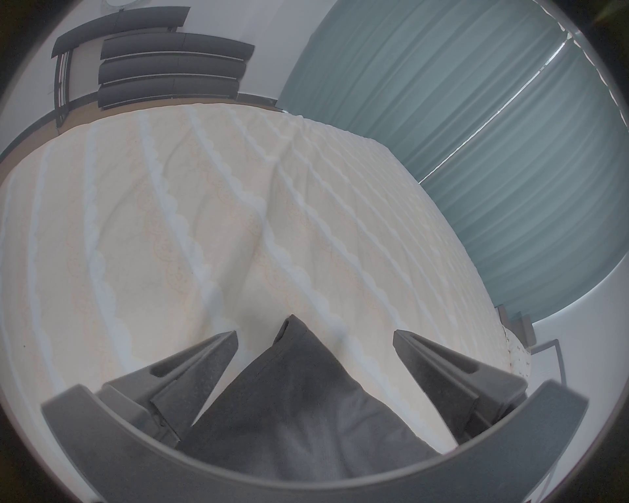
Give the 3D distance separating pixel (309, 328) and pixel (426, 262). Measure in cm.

Approximately 32.6cm.

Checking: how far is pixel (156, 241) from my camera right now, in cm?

Looks like 10.5cm.

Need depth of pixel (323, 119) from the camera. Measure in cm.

136.7cm, roughly.

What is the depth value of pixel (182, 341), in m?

Roughly 0.085m.

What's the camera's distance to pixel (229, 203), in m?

I'd say 0.157m.

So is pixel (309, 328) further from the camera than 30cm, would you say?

No

